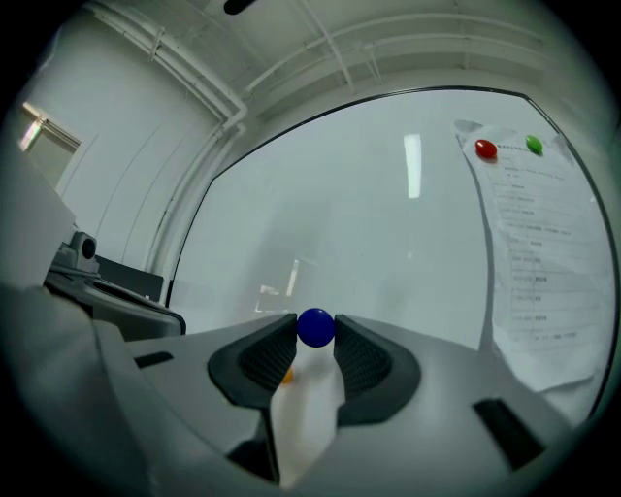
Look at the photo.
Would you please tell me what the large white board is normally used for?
Writing and displaying notes.
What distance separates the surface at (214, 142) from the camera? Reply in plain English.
It's about 49.7 in away.
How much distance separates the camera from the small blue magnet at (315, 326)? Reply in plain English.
I'd say 4.1 in.
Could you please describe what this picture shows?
A fisheye view from a gripper shows its dark jaws holding a round blue object in front of a whiteboard, with a printed sheet of paper on the board's right side.
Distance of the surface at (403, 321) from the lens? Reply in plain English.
It's about 4.1 in away.
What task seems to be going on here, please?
The gripper seems to be placing a magnet on the board or taking one off it.
